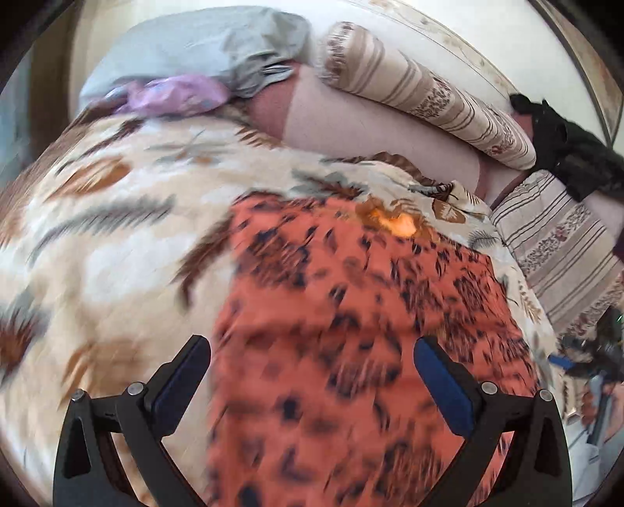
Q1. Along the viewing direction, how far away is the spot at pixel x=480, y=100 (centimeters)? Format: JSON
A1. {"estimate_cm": 44.8}

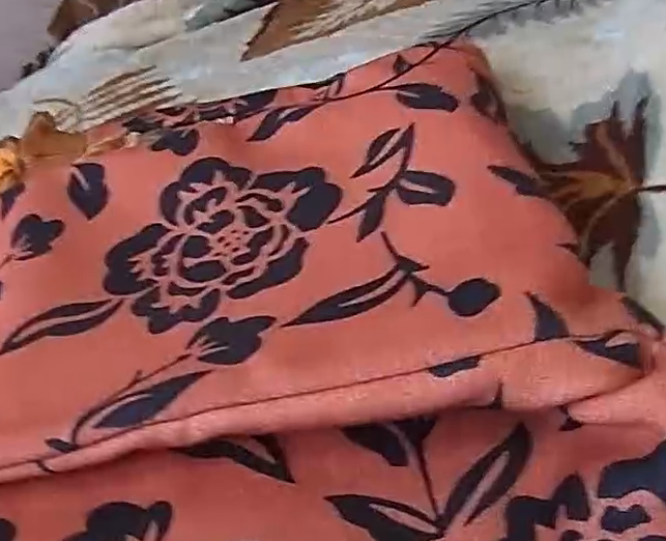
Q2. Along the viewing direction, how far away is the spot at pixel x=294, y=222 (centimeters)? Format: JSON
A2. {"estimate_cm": 18.1}

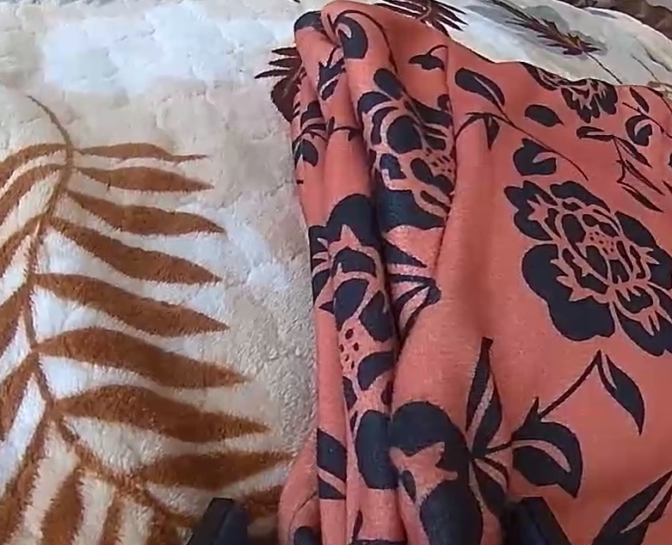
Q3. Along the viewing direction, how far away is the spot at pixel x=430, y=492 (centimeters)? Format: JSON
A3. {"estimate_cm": 8.4}

